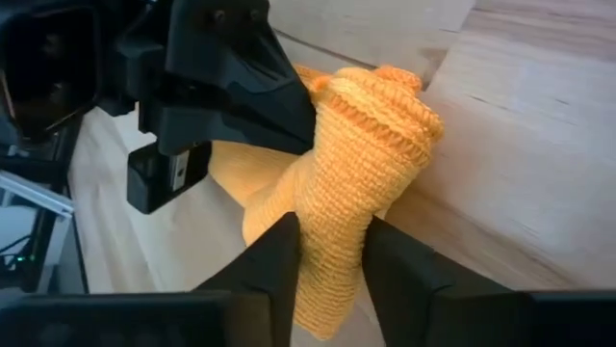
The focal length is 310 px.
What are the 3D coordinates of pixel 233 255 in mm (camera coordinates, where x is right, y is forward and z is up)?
(-46, 195, -51)

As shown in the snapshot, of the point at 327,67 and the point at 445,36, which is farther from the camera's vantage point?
the point at 327,67

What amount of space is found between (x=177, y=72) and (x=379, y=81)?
0.08 meters

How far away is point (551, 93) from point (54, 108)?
6.90 inches

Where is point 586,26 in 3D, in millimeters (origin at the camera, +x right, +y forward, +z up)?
(81, 91, 43)

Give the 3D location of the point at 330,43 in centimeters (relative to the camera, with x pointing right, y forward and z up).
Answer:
(1.2, 16.1, 6.7)

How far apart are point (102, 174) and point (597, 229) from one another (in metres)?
0.51

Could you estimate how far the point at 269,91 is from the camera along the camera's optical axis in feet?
0.42

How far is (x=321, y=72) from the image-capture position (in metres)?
0.16

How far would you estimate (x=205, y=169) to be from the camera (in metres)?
0.22

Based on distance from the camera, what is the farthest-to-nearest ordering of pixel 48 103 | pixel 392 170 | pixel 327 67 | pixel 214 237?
pixel 214 237 → pixel 327 67 → pixel 48 103 → pixel 392 170

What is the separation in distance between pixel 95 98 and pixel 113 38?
0.095 ft

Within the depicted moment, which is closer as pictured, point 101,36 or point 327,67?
point 101,36

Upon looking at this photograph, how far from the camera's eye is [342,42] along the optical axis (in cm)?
15.6

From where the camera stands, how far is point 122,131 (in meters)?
0.40

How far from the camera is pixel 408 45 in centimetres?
13.0

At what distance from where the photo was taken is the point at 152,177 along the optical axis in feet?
0.56

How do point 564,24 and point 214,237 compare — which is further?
point 214,237

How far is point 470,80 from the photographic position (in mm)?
111

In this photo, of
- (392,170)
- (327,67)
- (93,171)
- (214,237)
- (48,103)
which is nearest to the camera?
(392,170)

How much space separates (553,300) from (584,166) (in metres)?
0.07

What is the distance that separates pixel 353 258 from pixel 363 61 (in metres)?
0.09

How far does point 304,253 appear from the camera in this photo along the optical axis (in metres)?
0.10

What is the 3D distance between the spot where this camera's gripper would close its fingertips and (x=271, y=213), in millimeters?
32

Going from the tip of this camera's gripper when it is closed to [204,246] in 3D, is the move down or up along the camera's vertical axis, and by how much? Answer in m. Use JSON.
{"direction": "down", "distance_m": 0.032}

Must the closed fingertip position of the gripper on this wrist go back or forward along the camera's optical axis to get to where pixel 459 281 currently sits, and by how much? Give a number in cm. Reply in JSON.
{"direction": "back", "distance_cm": 4.9}

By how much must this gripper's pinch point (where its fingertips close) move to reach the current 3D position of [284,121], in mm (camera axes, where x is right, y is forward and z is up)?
(-20, 24, 41)
